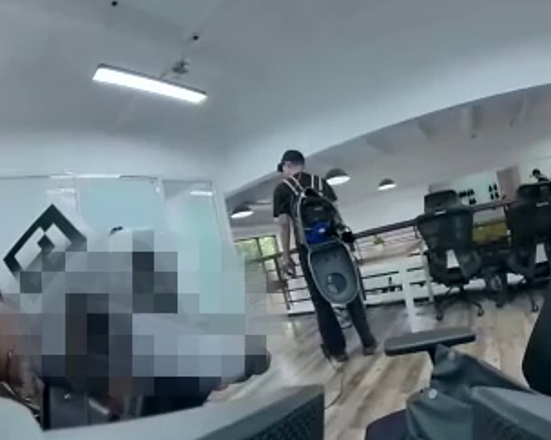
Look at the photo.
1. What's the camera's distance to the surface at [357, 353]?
2.00 meters
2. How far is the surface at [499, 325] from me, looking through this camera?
1.48 meters
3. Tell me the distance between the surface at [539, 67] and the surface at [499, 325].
2.78 meters
